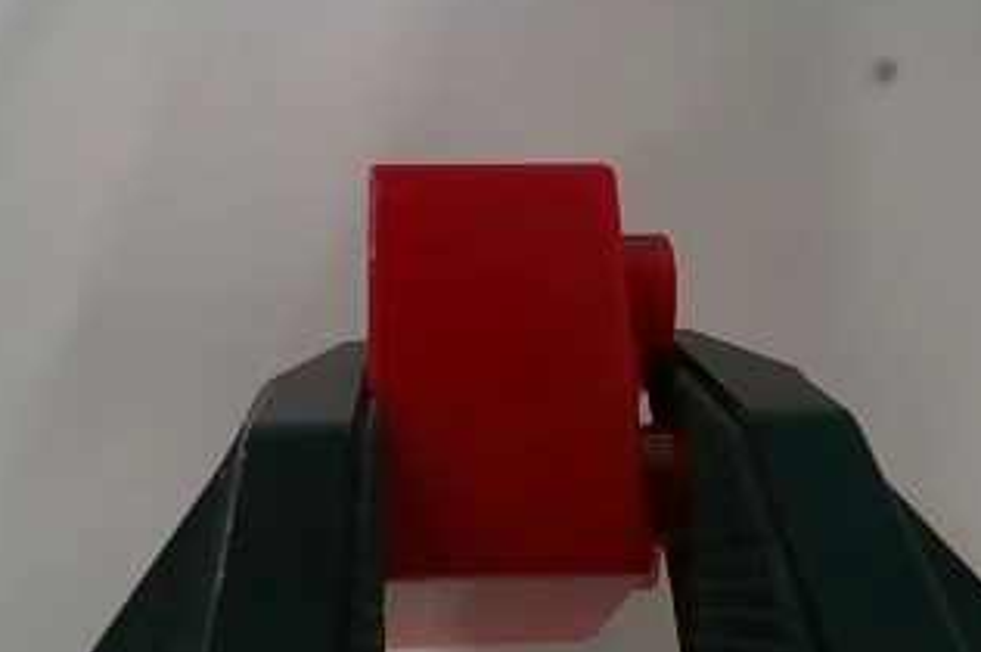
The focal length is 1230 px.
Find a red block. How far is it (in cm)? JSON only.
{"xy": [513, 324], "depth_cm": 8.9}
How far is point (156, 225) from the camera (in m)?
0.146
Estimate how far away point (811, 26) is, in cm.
14.9
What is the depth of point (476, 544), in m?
0.082
